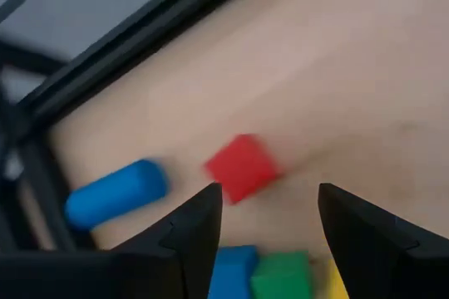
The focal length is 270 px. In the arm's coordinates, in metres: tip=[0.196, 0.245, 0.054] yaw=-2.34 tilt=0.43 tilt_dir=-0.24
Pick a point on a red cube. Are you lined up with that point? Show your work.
Red cube: pixel (242, 167)
Where the gripper would land: (282, 184)
Gap right in the image ≈ -0.020 m
Gap up in the image ≈ 0.012 m
Image right, in the arm's axes = (cos(yaw), sin(yaw)) = (cos(-2.34), sin(-2.34)) = (-0.696, -0.718)
Image up, in the arm's axes = (-sin(yaw), cos(yaw)) = (0.718, -0.696)
Move = gap right * image right + gap up * image up = -0.020 * (-0.696, -0.718) + 0.012 * (0.718, -0.696) = (0.023, 0.006) m
Target = tip + move = (0.196, 0.245) + (0.023, 0.006) = (0.219, 0.251) m
Length of the move = sqrt(0.023^2 + 0.006^2) = 0.024 m
Lined up (within 0.02 m)? 0.024 >= 0.02, so no
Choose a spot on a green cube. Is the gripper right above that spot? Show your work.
Green cube: pixel (283, 272)
Where the gripper would land: (282, 184)
Gap right in the image ≈ 0.003 m
Gap up in the image ≈ -0.045 m
Image right, in the arm's axes = (cos(yaw), sin(yaw)) = (cos(-2.34), sin(-2.34)) = (-0.696, -0.718)
Image up, in the arm's axes = (-sin(yaw), cos(yaw)) = (0.718, -0.696)
Move = gap right * image right + gap up * image up = 0.003 * (-0.696, -0.718) + (-0.045) * (0.718, -0.696) = (-0.034, 0.029) m
Target = tip + move = (0.196, 0.245) + (-0.034, 0.029) = (0.162, 0.274) m
Length of the move = sqrt((-0.034)^2 + 0.029^2) = 0.045 m
Lined up (within 0.02 m)? 0.045 >= 0.02, so no
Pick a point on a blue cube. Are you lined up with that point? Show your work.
Blue cube: pixel (233, 267)
Where the gripper would land: (282, 184)
Gap right in the image ≈ -0.025 m
Gap up in the image ≈ -0.043 m
Image right, in the arm's axes = (cos(yaw), sin(yaw)) = (cos(-2.34), sin(-2.34)) = (-0.696, -0.718)
Image up, in the arm's axes = (-sin(yaw), cos(yaw)) = (0.718, -0.696)
Move = gap right * image right + gap up * image up = -0.025 * (-0.696, -0.718) + (-0.043) * (0.718, -0.696) = (-0.013, 0.048) m
Target = tip + move = (0.196, 0.245) + (-0.013, 0.048) = (0.183, 0.293) m
Length of the move = sqrt((-0.013)^2 + 0.048^2) = 0.050 m
Lined up (within 0.02 m)? 0.050 >= 0.02, so no
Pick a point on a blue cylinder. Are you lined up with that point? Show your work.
Blue cylinder: pixel (114, 193)
Where the gripper would land: (282, 184)
Gap right in the image ≈ -0.103 m
Gap up in the image ≈ -0.005 m
Image right, in the arm's axes = (cos(yaw), sin(yaw)) = (cos(-2.34), sin(-2.34)) = (-0.696, -0.718)
Image up, in the arm's axes = (-sin(yaw), cos(yaw)) = (0.718, -0.696)
Move = gap right * image right + gap up * image up = -0.103 * (-0.696, -0.718) + (-0.005) * (0.718, -0.696) = (0.068, 0.077) m
Target = tip + move = (0.196, 0.245) + (0.068, 0.077) = (0.264, 0.322) m
Length of the move = sqrt(0.068^2 + 0.077^2) = 0.103 m
Lined up (within 0.02 m)? 0.103 >= 0.02, so no
